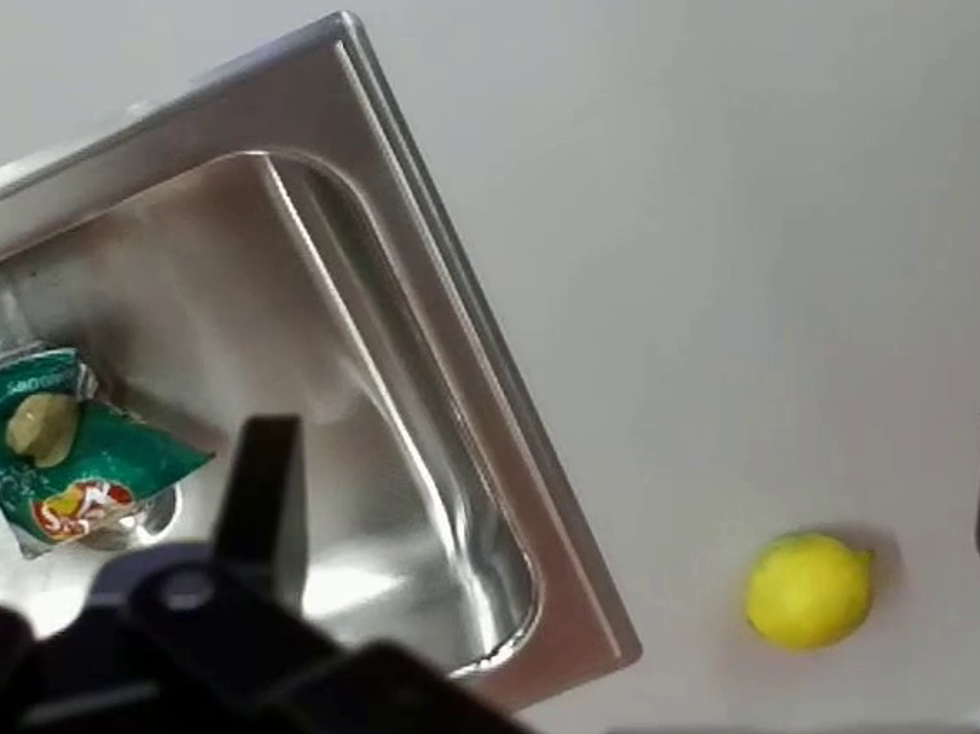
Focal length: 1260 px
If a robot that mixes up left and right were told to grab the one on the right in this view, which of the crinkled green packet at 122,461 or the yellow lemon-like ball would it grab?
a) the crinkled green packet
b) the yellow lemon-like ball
a) the crinkled green packet
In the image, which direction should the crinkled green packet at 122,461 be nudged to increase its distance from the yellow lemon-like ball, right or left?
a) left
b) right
a) left
